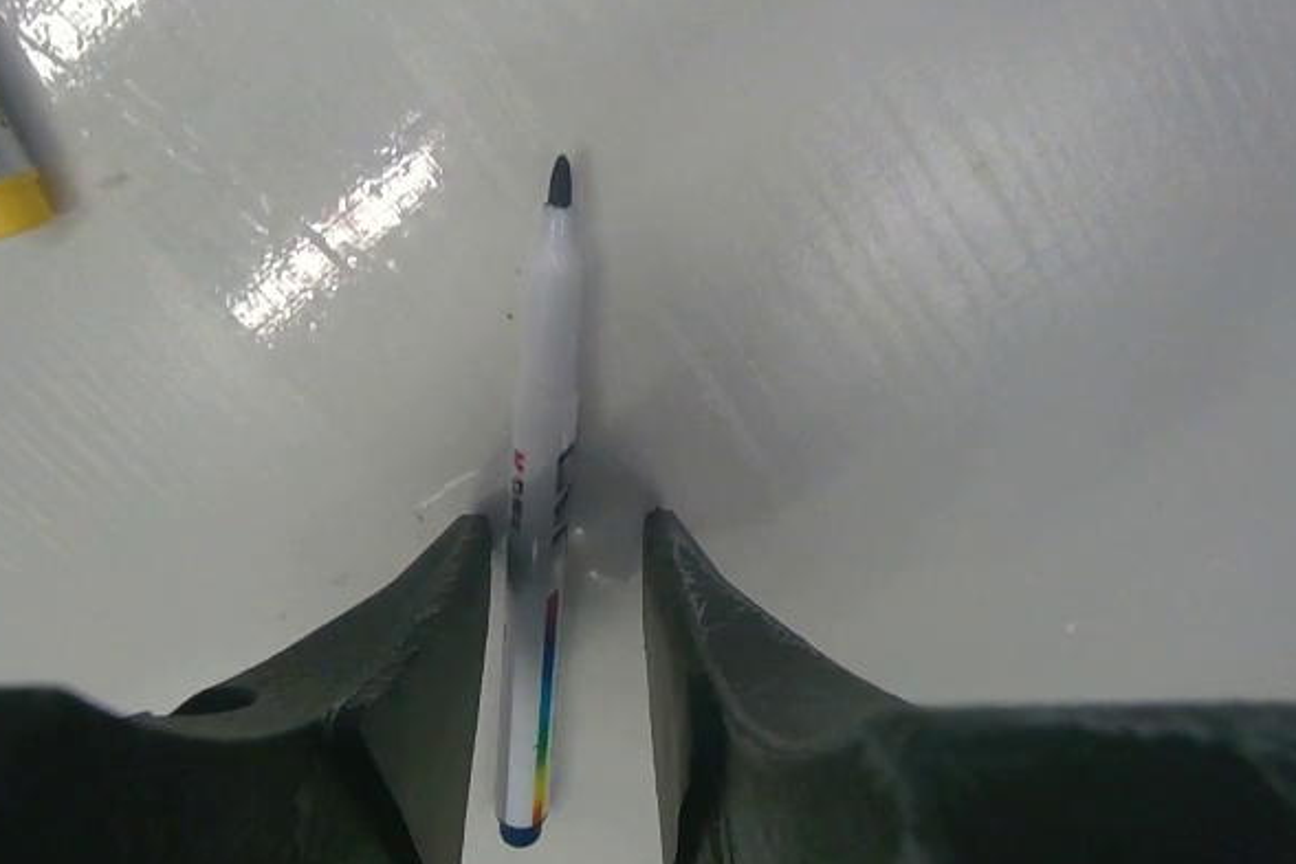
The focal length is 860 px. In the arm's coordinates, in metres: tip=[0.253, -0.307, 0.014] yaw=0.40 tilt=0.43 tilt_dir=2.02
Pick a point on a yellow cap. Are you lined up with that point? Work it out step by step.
Yellow cap: pixel (14, 203)
Where the gripper would land: (566, 529)
Gap right in the picture ≈ -0.077 m
Gap up in the picture ≈ 0.056 m
Picture right, in the arm's axes = (cos(yaw), sin(yaw)) = (cos(0.40), sin(0.40)) = (0.921, 0.389)
Picture up, in the arm's axes = (-sin(yaw), cos(yaw)) = (-0.389, 0.921)
Move = gap right × picture right + gap up × picture up = -0.077 × (0.921, 0.389) + 0.056 × (-0.389, 0.921) = (-0.093, 0.022) m
Target = tip + move = (0.253, -0.307) + (-0.093, 0.022) = (0.160, -0.285) m
Length of the move = √((-0.093)² + 0.022²) = 0.096 m
Lined up (within 0.02 m)? 0.096 ≥ 0.02, so no
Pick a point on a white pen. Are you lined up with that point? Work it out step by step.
White pen: pixel (546, 394)
Where the gripper would land: (566, 529)
Gap right in the picture ≈ -0.003 m
Gap up in the picture ≈ 0.026 m
Picture right, in the arm's axes = (cos(yaw), sin(yaw)) = (cos(0.40), sin(0.40)) = (0.921, 0.389)
Picture up, in the arm's axes = (-sin(yaw), cos(yaw)) = (-0.389, 0.921)
Move = gap right × picture right + gap up × picture up = -0.003 × (0.921, 0.389) + 0.026 × (-0.389, 0.921) = (-0.013, 0.023) m
Target = tip + move = (0.253, -0.307) + (-0.013, 0.023) = (0.240, -0.284) m
Length of the move = √((-0.013)² + 0.023²) = 0.026 m
Lined up (within 0.02 m)? 0.026 ≥ 0.02, so no
